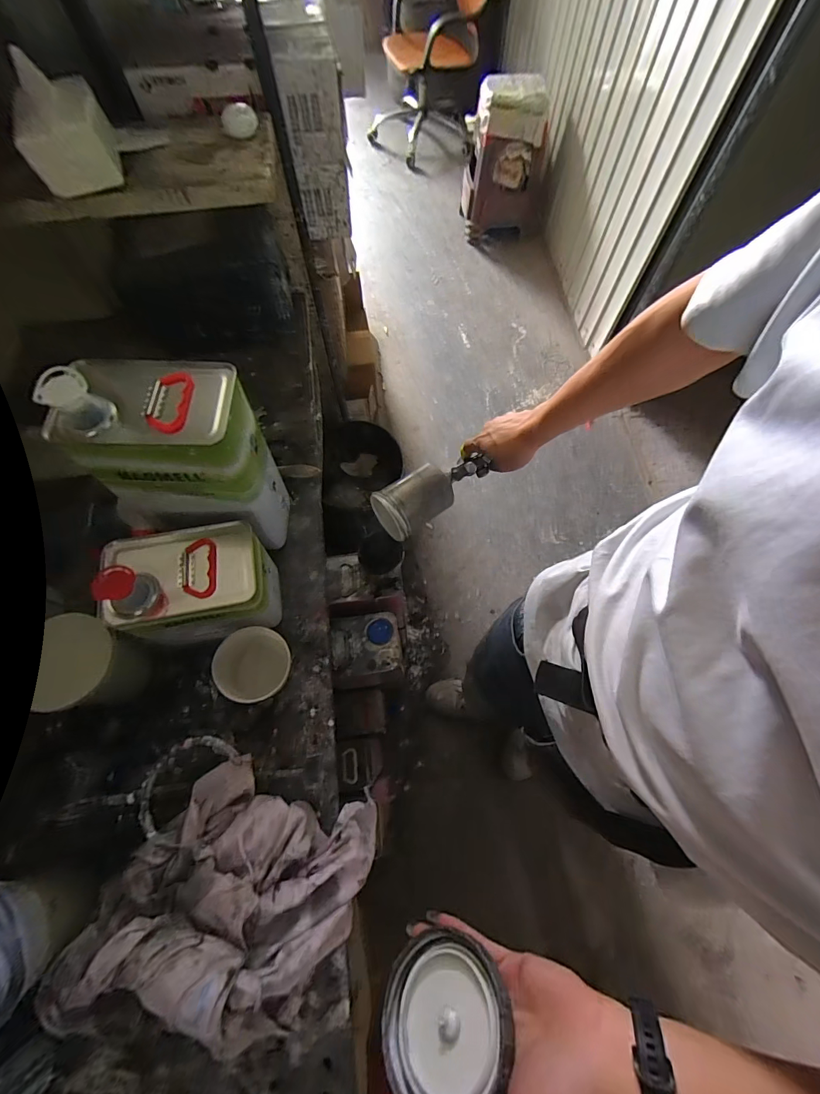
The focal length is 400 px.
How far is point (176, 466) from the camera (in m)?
0.471
